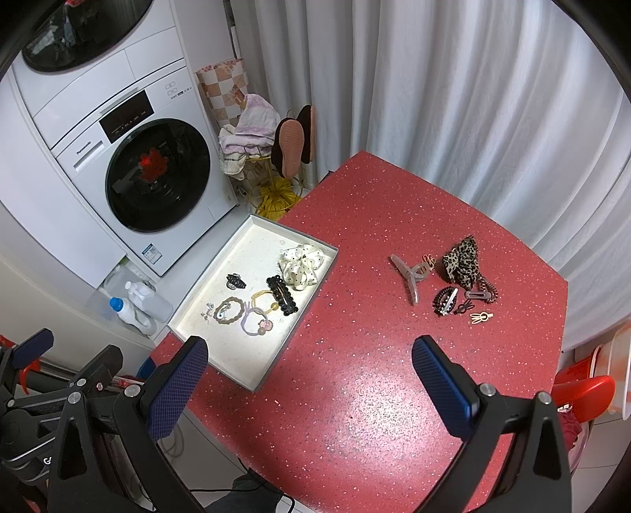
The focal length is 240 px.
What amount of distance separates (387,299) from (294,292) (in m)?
0.170

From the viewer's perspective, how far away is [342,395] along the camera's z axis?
348 millimetres

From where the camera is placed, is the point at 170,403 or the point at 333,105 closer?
the point at 170,403

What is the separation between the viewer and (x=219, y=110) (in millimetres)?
855

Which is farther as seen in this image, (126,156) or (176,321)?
(126,156)

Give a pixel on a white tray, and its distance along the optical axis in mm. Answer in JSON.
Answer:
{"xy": [252, 241], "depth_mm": 500}

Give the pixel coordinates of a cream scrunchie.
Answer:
(301, 265)

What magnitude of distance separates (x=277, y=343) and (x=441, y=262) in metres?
0.361

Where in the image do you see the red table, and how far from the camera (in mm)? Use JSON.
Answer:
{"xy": [375, 375], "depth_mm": 360}

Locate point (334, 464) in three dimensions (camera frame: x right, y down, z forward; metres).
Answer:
(0.041, 0.305, 0.291)

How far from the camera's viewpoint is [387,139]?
728 mm

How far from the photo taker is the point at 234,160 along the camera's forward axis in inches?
30.72

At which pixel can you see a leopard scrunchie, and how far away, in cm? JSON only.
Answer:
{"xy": [462, 261], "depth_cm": 40.9}

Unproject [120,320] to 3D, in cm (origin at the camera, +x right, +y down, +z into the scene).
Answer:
(-81.8, 22.0, 80.9)

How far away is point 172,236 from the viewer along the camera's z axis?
3.345 ft

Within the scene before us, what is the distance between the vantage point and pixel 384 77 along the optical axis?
532mm

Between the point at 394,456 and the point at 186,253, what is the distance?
4.096 feet

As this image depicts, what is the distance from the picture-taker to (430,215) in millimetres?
514

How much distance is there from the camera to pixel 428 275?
1.444 feet

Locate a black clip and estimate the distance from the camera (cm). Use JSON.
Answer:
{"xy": [281, 295], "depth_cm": 42.7}

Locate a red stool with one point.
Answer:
(584,395)

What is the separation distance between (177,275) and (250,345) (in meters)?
0.928

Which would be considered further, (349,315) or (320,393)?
(349,315)
